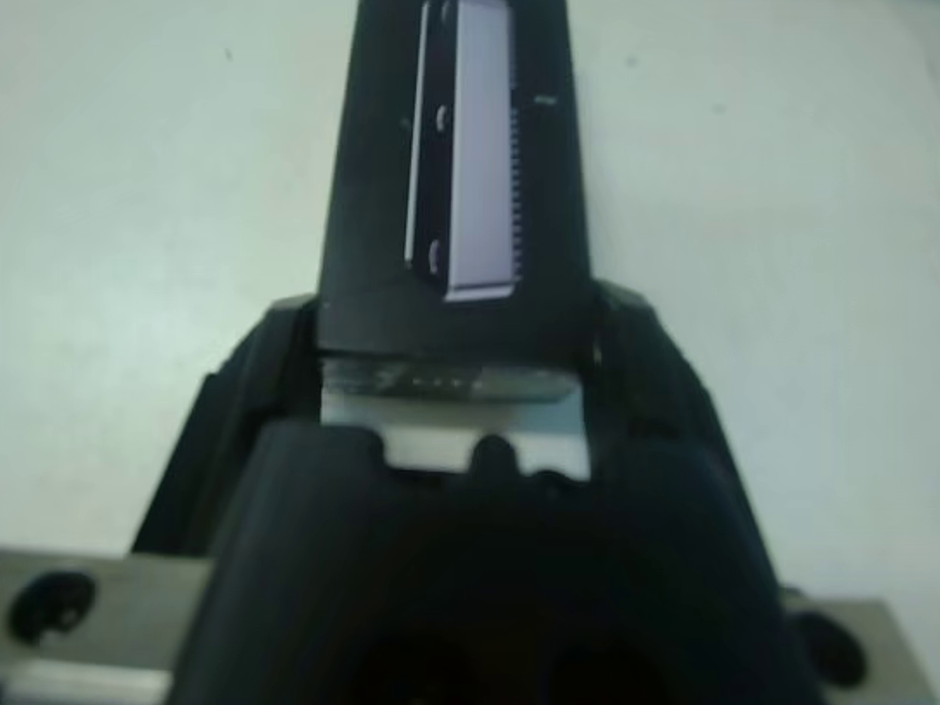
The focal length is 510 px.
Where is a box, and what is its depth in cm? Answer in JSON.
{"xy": [457, 291], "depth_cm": 10.3}
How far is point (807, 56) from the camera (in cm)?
16.9
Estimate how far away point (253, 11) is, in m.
0.152
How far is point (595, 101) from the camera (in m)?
0.154
